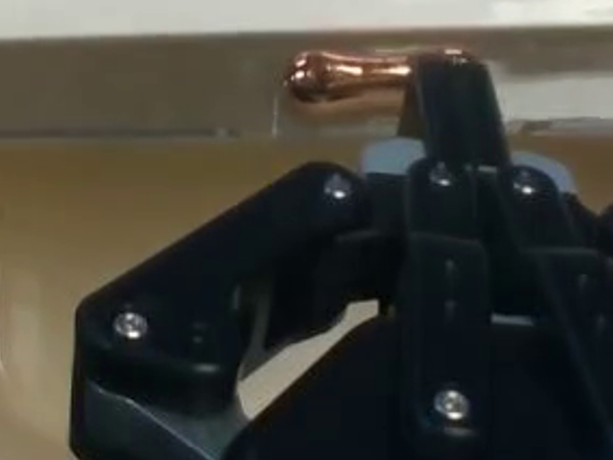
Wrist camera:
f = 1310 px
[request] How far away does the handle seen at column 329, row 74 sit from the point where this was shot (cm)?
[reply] 30.0 cm.
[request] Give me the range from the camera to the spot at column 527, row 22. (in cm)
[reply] 29.4 cm.
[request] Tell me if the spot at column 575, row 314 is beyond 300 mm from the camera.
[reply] Nope.
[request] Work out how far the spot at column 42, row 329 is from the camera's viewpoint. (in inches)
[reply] 21.3 in.
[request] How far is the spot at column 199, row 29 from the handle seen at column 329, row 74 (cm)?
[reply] 3.1 cm.
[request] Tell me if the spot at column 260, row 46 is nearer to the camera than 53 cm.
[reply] Yep.
